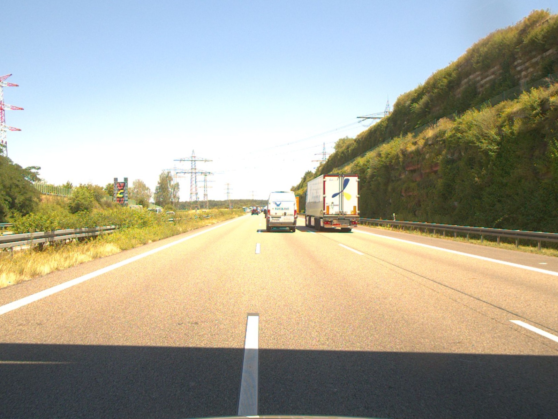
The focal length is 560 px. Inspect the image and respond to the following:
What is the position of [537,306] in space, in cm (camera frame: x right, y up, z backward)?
(416, -149, -922)

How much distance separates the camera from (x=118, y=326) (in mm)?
7274

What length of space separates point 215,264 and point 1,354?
32.5 ft

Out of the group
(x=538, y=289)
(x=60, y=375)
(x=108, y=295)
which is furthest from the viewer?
(x=538, y=289)

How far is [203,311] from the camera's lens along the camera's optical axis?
8.41 metres

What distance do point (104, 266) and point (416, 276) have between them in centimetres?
789

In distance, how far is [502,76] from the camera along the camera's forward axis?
160 ft

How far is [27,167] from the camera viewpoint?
220 ft

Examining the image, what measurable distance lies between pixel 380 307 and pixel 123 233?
58.0ft

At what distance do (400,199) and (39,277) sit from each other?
4894cm

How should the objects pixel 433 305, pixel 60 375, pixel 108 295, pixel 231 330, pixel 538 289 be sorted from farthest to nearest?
pixel 538 289, pixel 108 295, pixel 433 305, pixel 231 330, pixel 60 375

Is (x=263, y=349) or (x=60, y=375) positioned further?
(x=263, y=349)

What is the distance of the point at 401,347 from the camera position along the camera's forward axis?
6286 mm

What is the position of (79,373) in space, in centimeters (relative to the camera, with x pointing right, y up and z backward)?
(-190, -149, -531)

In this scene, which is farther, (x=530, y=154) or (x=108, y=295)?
(x=530, y=154)

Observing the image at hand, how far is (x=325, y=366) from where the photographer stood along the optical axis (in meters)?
5.52

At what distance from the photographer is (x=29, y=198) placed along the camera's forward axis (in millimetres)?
64256

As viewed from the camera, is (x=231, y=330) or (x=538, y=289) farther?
(x=538, y=289)

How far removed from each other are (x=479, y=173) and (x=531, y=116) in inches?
252

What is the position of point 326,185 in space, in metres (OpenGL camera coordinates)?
(3.31, 1.57, -39.20)

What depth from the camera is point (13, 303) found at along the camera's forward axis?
8926mm

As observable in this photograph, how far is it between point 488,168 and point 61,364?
111 ft

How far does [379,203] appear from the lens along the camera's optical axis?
2652 inches
